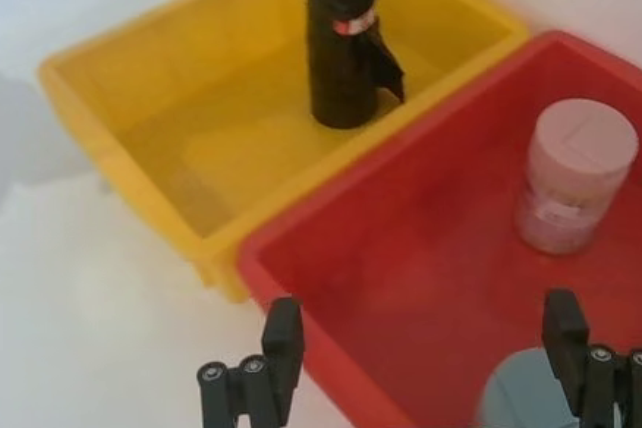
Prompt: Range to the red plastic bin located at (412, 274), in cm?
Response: 32.4

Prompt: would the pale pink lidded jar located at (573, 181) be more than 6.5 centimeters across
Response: no

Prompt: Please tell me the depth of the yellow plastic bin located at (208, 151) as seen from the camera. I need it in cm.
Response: 37.6

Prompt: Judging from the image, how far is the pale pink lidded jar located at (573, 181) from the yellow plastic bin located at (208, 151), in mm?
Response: 232

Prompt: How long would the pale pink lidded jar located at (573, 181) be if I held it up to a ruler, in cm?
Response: 8.8

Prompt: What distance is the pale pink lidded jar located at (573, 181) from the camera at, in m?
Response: 0.276

